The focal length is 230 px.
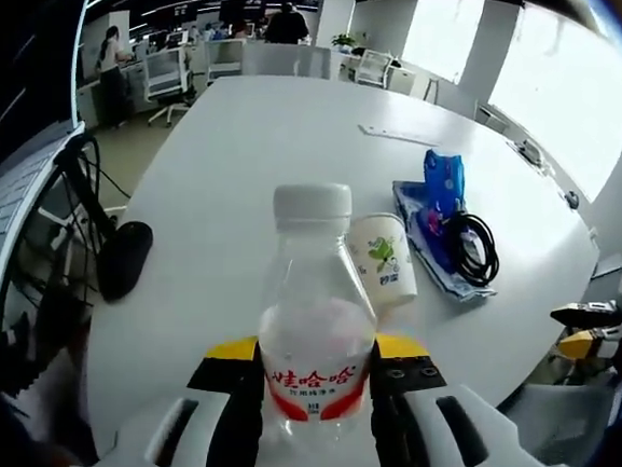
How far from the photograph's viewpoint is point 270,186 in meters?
0.313

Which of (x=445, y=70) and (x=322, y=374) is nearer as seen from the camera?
(x=322, y=374)

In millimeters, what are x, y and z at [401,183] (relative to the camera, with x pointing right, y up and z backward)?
(140, 78, -329)

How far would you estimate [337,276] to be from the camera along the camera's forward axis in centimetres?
8.8

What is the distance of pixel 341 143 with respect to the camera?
42.5 cm

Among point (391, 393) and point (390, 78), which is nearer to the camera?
point (391, 393)

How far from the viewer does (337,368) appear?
0.082m

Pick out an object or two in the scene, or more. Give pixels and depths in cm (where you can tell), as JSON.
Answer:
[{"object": "white table", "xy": [278, 143], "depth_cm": 39.5}, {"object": "clear water bottle", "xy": [313, 338]}, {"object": "paper cup", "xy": [384, 260], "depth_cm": 19.1}, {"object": "blue pack", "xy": [443, 174], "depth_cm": 29.1}, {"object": "black coiled cable", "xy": [470, 249]}, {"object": "black mouse", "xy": [124, 258], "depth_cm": 18.5}]

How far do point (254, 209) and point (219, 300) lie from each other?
124mm

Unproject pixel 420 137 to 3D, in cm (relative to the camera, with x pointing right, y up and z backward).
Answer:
(30.6, 27.2, -54.6)

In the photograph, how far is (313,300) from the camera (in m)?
0.085

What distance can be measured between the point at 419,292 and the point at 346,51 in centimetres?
373.3

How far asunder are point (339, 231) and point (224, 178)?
277 mm

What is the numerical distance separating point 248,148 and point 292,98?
33.4cm

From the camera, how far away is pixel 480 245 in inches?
11.83

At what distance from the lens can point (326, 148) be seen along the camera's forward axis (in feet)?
1.324

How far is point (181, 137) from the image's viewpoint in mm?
388

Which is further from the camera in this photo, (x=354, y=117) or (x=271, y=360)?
(x=354, y=117)
